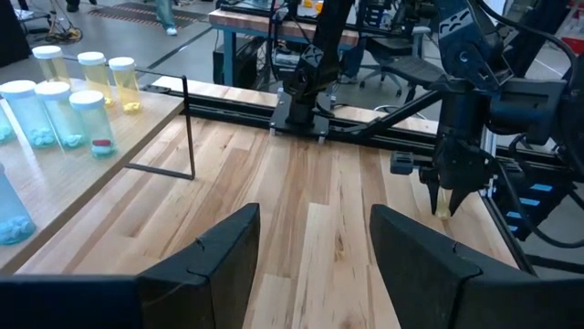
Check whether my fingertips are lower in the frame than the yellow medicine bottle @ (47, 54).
yes
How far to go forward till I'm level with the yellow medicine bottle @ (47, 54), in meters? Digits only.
0.260
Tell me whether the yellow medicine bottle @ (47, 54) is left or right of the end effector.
left
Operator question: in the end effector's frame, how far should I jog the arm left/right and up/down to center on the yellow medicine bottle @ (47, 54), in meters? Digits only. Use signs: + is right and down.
-0.292, -0.062
